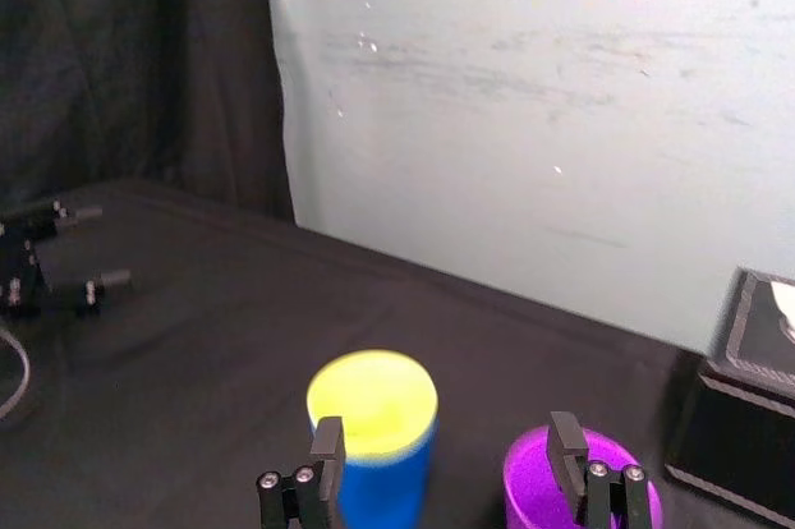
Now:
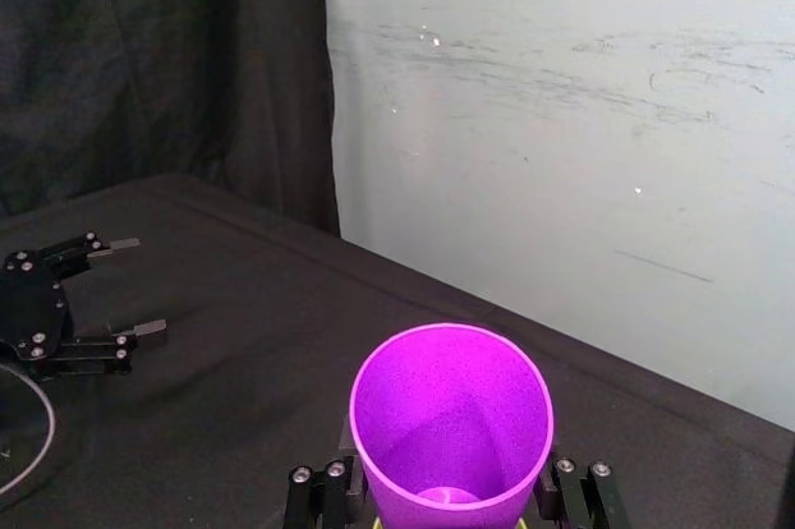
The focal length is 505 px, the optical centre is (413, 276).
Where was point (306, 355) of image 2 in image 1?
[260, 315]
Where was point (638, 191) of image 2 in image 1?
[557, 169]
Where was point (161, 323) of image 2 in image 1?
[126, 273]
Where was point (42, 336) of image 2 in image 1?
[18, 284]
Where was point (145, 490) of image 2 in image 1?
[115, 424]
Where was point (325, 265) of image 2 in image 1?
[277, 245]
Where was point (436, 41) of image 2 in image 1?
[373, 47]
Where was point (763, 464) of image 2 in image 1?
[651, 369]
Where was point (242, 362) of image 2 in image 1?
[201, 323]
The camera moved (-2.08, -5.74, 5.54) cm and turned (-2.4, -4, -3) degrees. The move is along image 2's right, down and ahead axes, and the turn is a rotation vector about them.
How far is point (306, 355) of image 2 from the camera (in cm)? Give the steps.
Match in image 1: (260, 315)
Lens distortion: small
Without the rotation = (260, 315) rotated by (2.4, 4, 3) degrees = (297, 286)
Disparity in y = 286 − 355 = -69 px
Pixels from centre = 286 − 276 = 10 px
Depth = (focal length × move down − pixels from centre × move ahead) / disparity = (505 × (-5.74) − 10 × 5.54) / (-69) = (-2898.7 − 55.4) / (-69) = -2954.1 / (-69) = 42.8 cm
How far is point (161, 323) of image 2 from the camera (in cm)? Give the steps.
Match in image 1: (126, 273)
Lens distortion: small
Without the rotation = (126, 273) rotated by (2.4, 4, 3) degrees = (172, 239)
Disparity in y = 239 − 323 = -84 px
Pixels from centre = 239 − 276 = -37 px
Depth = (focal length × move down − pixels from centre × move ahead) / disparity = (505 × (-5.74) − (-37) × 5.54) / (-84) = (-2898.7 − (-204.98)) / (-84) = -2693.72 / (-84) = 32.1 cm
